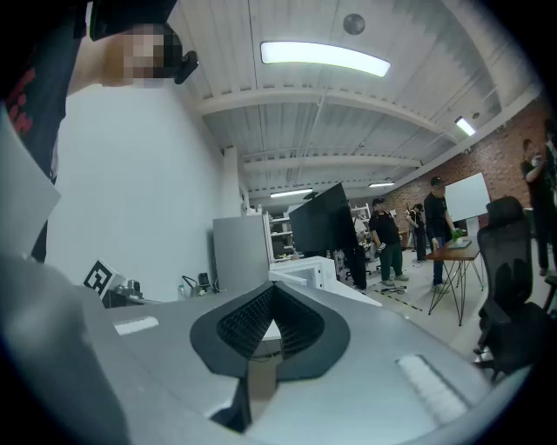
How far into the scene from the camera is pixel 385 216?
2144 mm

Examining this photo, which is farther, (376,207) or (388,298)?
(376,207)

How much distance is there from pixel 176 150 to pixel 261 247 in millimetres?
1191

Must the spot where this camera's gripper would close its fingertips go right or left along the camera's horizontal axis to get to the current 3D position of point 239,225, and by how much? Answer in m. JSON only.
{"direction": "left", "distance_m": 0.372}

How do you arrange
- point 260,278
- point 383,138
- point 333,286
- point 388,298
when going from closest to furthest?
point 333,286 < point 260,278 < point 388,298 < point 383,138

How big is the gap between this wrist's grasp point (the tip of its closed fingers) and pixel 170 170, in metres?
1.182

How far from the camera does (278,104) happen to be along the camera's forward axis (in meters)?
1.488

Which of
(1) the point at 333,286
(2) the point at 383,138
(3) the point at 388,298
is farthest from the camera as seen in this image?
(2) the point at 383,138

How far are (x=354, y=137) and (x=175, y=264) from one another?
11.076 feet

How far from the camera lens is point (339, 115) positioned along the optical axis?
1685mm

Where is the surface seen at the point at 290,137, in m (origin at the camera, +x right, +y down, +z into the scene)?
(0.230, -1.506, 2.186)

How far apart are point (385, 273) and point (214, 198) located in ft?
10.520

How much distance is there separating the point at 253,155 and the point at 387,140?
304.7cm

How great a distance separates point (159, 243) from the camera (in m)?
0.664

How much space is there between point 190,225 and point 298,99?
179.4 centimetres

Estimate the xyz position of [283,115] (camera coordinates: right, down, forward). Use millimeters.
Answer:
(83, -1574, 1673)

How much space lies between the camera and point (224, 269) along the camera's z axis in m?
1.175

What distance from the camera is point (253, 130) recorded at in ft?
6.260

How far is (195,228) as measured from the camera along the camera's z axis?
1.114m

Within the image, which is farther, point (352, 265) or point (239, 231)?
point (352, 265)

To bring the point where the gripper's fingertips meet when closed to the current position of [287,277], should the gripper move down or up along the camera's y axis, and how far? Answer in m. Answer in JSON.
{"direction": "down", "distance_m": 0.253}

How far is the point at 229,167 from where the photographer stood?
2091mm

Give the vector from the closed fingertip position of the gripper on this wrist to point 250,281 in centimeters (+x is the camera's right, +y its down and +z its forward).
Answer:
(-26.1, 55.1, 108.2)

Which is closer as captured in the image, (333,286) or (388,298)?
(333,286)

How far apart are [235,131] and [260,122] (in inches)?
17.28

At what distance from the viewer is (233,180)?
2.045 m

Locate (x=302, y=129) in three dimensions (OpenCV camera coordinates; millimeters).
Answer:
(431, -1564, 2013)
